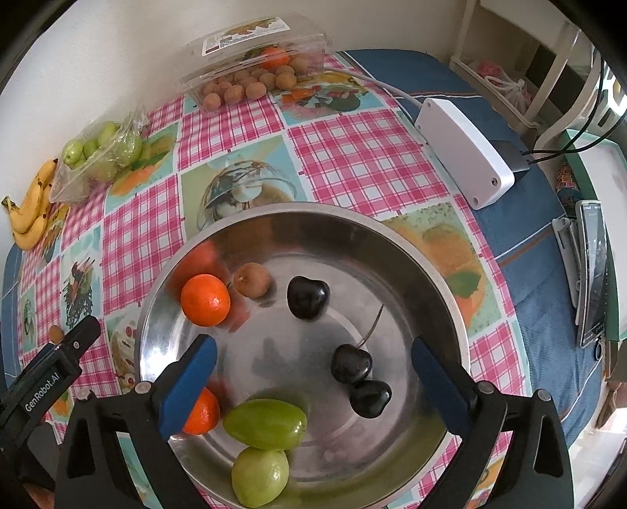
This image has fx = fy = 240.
What's the minimum gripper opening that fits around the dark cherry-like fruit at (308, 296)? -> roughly 2.7 cm
What's the minimum gripper opening that fits around the small brown fruit at (251, 280)? -> roughly 2.6 cm
Checking: how far is the brown longan at (286, 82) from the dark cherry-like fruit at (308, 296)? -> roughly 26.2 cm
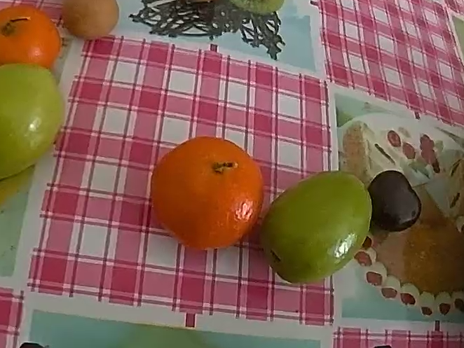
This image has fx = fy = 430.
What's the minimum gripper opening that fits around the orange at (205, 185)? -> roughly 3.9 cm
What's the minimum gripper opening that fits around the green fruit at (315, 225)? -> roughly 3.4 cm
Checking: how far is the small brown fruit at (89, 8) from the orange at (205, 185)? -> roughly 10.1 cm
